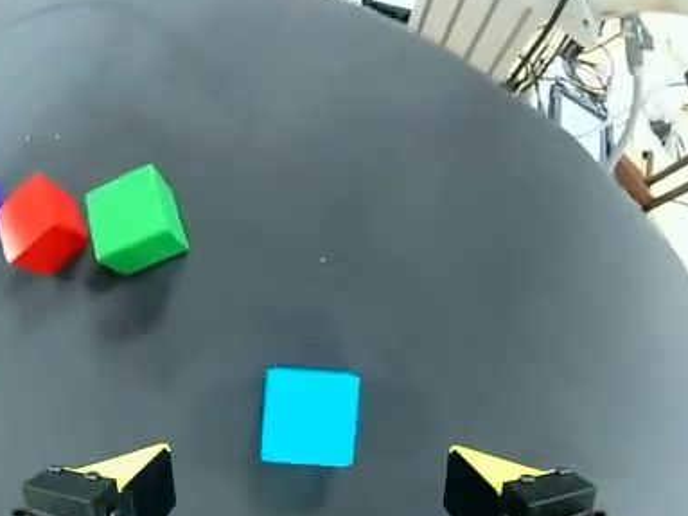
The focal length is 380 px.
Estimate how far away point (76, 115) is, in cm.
16.2
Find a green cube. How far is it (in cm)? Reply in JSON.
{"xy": [133, 214], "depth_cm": 12.4}
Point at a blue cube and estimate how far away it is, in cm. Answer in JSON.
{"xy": [309, 403], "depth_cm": 11.8}
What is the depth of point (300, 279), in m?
0.15
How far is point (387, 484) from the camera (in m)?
0.14
